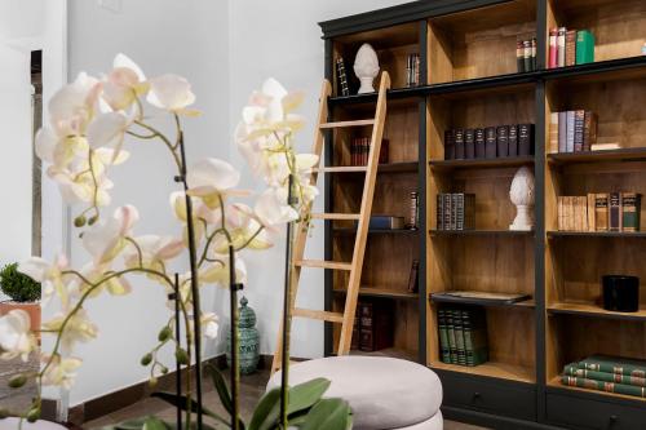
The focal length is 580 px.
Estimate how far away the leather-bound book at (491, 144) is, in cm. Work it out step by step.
Endpoints: (490, 126), (490, 158)
Real size: about 16.6 cm
Size in the image = 158 - 126 = 32 px
Depth = focal length * real size / size in the image = 580 * 16.6 / 32 = 300.9 cm
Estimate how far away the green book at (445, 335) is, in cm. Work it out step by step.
Endpoints: (441, 307), (445, 363)
Real size: about 29.4 cm
Size in the image = sqrt((445 - 441)^2 + (363 - 307)^2) = 56 px
Depth = focal length * real size / size in the image = 580 * 29.4 / 56 = 304.5 cm
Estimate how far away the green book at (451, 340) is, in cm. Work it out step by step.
Endpoints: (449, 309), (453, 363)
Real size: about 28.3 cm
Size in the image = sqrt((453 - 449)^2 + (363 - 309)^2) = 54 px
Depth = focal length * real size / size in the image = 580 * 28.3 / 54 = 304.0 cm
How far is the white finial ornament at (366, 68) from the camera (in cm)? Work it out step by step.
Endpoints: (362, 44), (371, 92)
Real size: about 28.8 cm
Size in the image = sqrt((371 - 362)^2 + (92 - 44)^2) = 49 px
Depth = focal length * real size / size in the image = 580 * 28.8 / 49 = 340.9 cm
